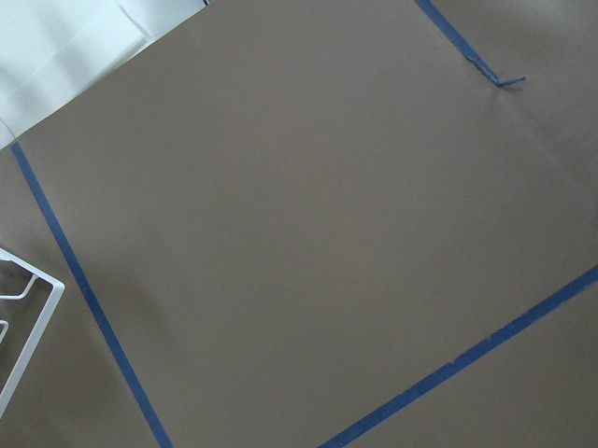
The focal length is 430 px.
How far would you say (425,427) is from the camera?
33.2cm

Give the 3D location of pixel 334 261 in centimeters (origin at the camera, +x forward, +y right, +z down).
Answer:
(36.3, 2.9, 3.0)

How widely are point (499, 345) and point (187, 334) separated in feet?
0.828

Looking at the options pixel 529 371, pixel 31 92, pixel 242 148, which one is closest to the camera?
pixel 529 371

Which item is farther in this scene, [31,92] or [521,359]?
[31,92]

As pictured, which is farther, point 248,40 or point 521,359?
point 248,40

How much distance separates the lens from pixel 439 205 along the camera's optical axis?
35.8 centimetres

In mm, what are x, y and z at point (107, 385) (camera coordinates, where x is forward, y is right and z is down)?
(375, -166, 138)

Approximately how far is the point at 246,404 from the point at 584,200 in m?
0.316

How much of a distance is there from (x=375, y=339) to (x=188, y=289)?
164 millimetres

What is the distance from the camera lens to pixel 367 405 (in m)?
0.341

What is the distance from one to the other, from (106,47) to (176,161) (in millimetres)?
243

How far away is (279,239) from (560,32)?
0.296 m

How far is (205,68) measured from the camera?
413mm

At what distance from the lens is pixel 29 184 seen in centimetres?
42.1

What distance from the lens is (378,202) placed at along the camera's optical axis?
0.366 meters

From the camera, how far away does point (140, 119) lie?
0.414 m

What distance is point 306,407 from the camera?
0.348 metres

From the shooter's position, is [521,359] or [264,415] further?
[264,415]

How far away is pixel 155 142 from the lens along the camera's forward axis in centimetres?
40.8

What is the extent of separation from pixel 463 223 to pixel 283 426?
8.59 inches

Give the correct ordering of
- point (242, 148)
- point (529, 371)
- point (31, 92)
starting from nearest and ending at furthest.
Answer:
point (529, 371) < point (242, 148) < point (31, 92)

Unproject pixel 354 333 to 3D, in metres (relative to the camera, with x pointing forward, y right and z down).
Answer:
(0.351, 0.044, 0.087)
